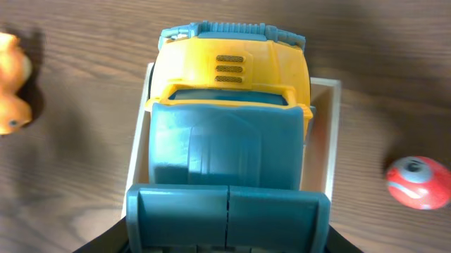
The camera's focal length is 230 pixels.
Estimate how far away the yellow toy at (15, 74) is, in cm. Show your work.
Real size ≈ 13.3 cm
Endpoints: (15, 36), (15, 131)
Size in pixels = 131 - 36 = 95 px
Distance from the camera = focal length * real size / size in pixels = 230 * 13.3 / 95 = 32.2 cm
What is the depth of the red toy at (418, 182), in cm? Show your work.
Real size ≈ 5.6 cm
Endpoints: (418, 157), (418, 209)
Size in pixels = 209 - 157 = 52 px
Distance from the camera = focal length * real size / size in pixels = 230 * 5.6 / 52 = 24.8 cm
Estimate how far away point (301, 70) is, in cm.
8.1
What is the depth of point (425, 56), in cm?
30.1
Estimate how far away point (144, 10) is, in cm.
34.9
